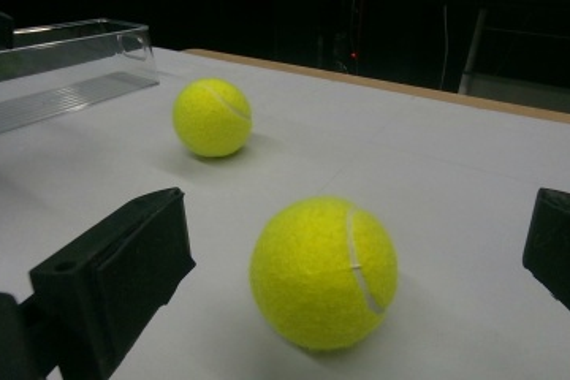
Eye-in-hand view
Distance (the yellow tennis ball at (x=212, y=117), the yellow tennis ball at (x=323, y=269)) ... 186 mm
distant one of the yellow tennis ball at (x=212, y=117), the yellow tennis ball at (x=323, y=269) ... the yellow tennis ball at (x=212, y=117)
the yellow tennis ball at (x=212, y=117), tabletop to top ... 63 mm
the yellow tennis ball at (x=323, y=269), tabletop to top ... 64 mm
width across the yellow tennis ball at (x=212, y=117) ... 61 mm
